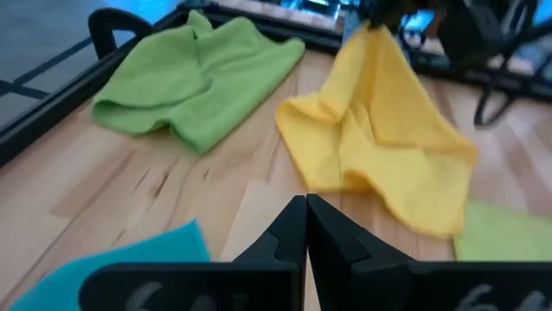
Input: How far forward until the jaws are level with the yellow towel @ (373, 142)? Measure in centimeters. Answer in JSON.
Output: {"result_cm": 24.2}
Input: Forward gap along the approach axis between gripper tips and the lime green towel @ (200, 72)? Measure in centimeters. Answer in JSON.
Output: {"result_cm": 31.7}
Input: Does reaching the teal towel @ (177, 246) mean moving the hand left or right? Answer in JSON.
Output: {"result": "left"}
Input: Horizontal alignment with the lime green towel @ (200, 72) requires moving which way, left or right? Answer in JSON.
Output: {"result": "left"}
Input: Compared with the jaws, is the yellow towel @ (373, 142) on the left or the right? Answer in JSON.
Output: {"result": "right"}
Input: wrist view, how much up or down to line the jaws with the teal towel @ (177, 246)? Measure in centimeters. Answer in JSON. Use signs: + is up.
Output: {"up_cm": -9.1}
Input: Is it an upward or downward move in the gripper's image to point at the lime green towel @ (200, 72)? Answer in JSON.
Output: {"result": "up"}
